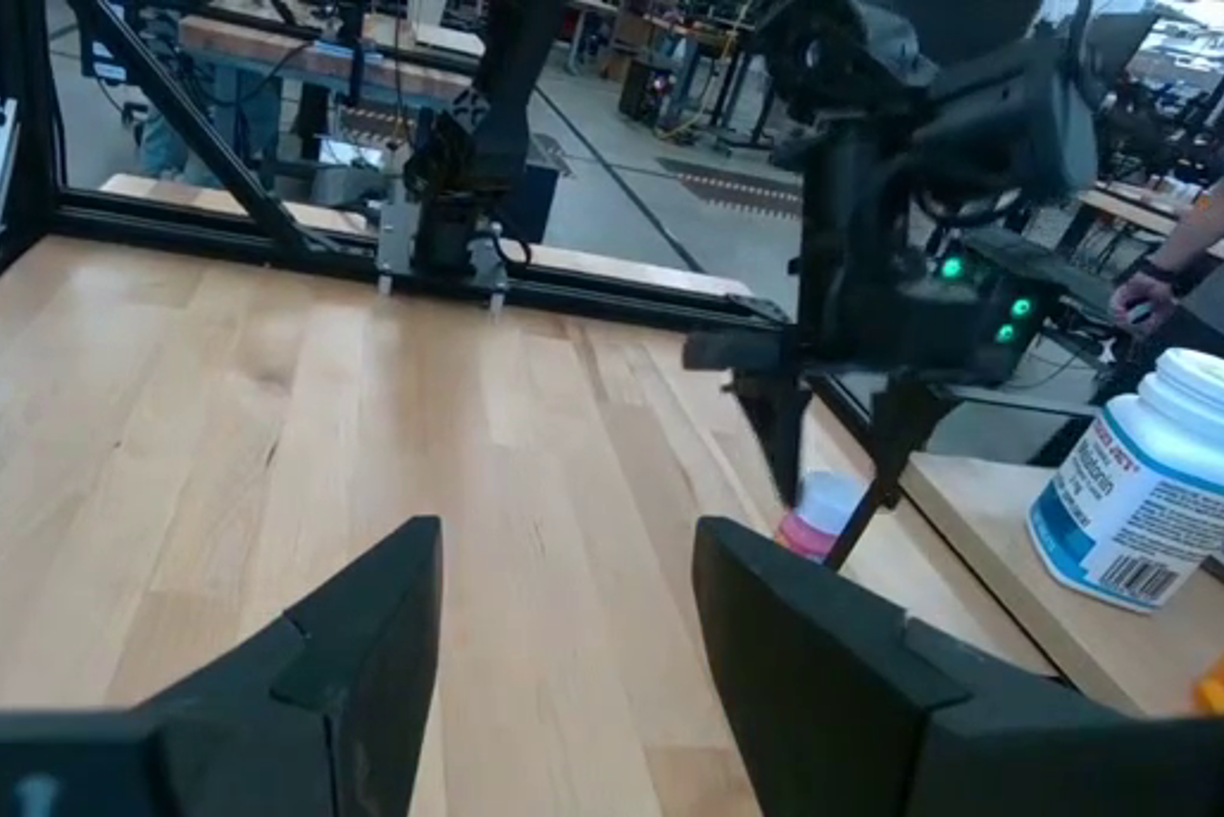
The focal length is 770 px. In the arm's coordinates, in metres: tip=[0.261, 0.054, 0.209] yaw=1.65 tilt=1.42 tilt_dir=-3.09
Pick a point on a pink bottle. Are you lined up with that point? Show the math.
Pink bottle: at (832, 491)
Where the gripper would land, going straight down: below the picture
Offset right in the picture ≈ 0.205 m
Offset up in the picture ≈ 0.274 m
Picture right, in the arm's axes = (cos(yaw), sin(yaw)) = (cos(1.65), sin(1.65)) = (-0.079, 0.997)
Picture up, in the arm's axes = (-sin(yaw), cos(yaw)) = (-0.997, -0.079)
Move = offset right × picture right + offset up × picture up = 0.205 × (-0.079, 0.997) + 0.274 × (-0.997, -0.079) = (-0.289, 0.183) m
Target = tip + move = (0.261, 0.054) + (-0.289, 0.183) = (-0.028, 0.237) m
Distance to move = √((-0.289)² + 0.183²) = 0.342 m
Lined up (within 0.02 m)? 0.342 ≥ 0.02, so no
